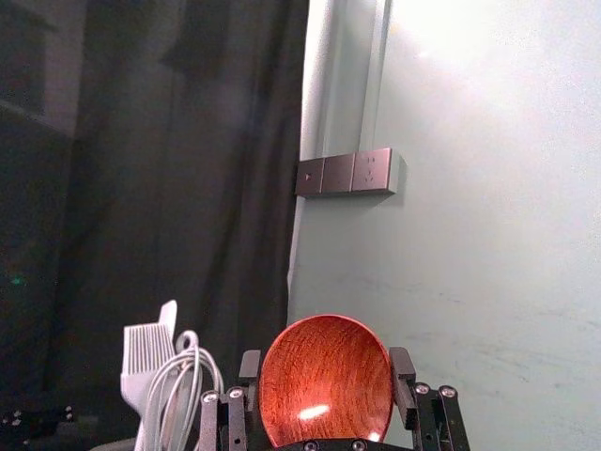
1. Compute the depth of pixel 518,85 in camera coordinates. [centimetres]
63.5 centimetres
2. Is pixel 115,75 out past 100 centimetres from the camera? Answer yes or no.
no
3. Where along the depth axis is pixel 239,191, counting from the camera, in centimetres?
88.7 centimetres
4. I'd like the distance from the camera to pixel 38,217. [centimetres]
65.9 centimetres
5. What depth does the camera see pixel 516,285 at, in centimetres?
58.5 centimetres
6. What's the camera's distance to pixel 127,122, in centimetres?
74.6 centimetres
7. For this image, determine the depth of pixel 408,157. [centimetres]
75.9 centimetres
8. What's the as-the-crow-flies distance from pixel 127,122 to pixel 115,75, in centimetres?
9.1 centimetres
